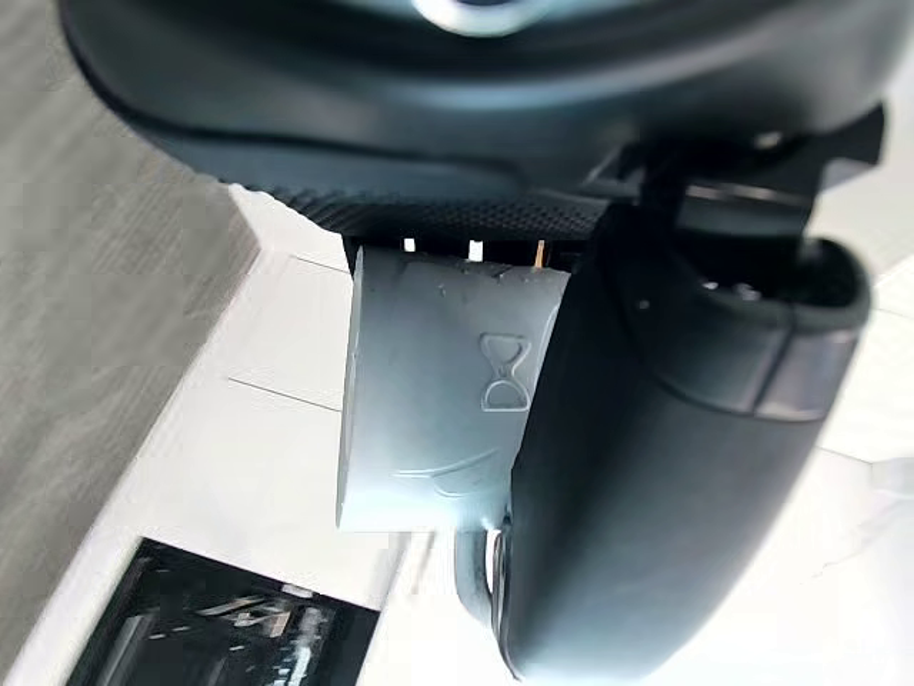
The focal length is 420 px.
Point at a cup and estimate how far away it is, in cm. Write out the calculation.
Position in the image: (427, 400)
Opposite edges: (430, 527), (463, 260)
Size in pixels = √((463 − 430)² + (527 − 260)²) = 269 px
Physical size ≈ 5.8 cm
Distance = focal length × physical size / size in pixels = 420 × 5.8 / 269 = 9.1 cm
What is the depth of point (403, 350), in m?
0.087
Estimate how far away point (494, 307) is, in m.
0.090
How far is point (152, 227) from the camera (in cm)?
92.5
